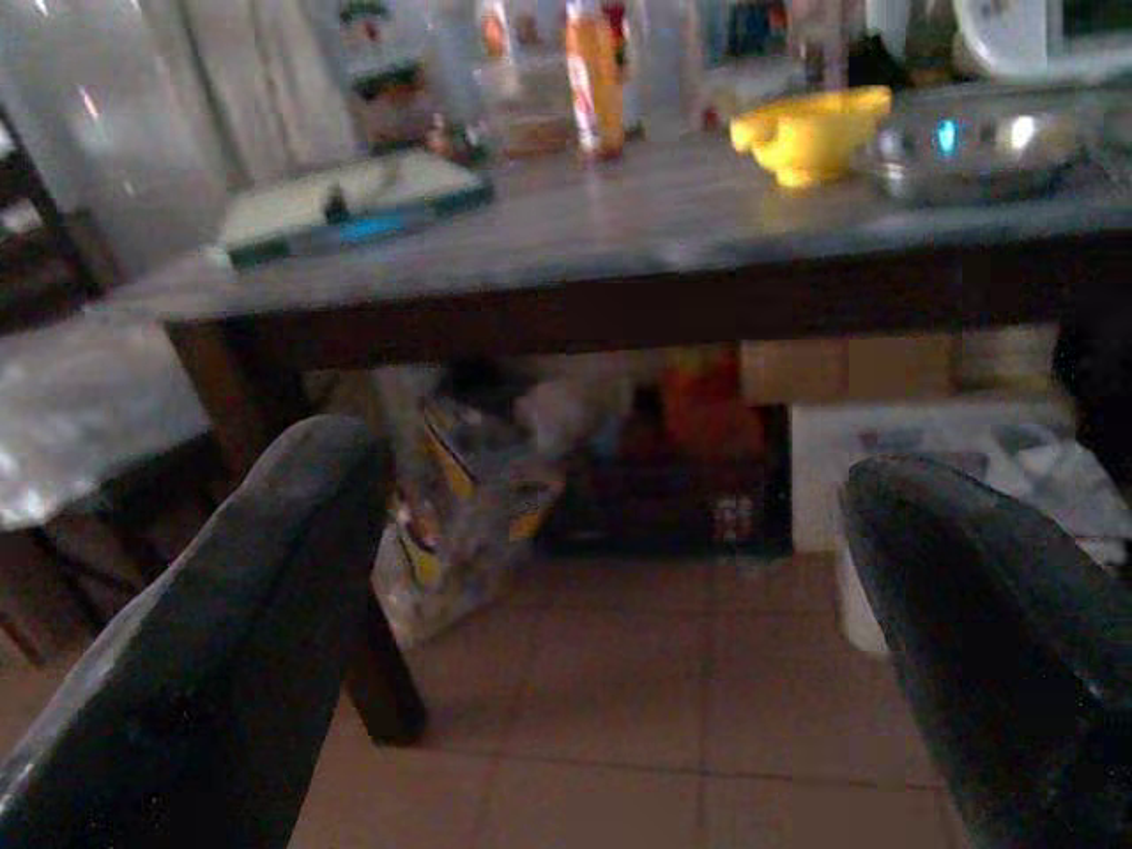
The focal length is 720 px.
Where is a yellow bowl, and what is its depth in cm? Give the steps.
Location: (803, 140)
Endpoints: (738, 152), (875, 130)
Size in pixels = sqrt((875 - 738)^2 + (152 - 130)^2) = 139 px
Physical size: about 10.6 cm
Depth = focal length * physical size / size in pixels = 720 * 10.6 / 139 = 54.9 cm
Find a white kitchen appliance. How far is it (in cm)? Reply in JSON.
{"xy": [1019, 39], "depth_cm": 72.8}
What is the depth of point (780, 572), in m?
1.16
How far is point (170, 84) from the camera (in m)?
1.14
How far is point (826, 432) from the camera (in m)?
1.04
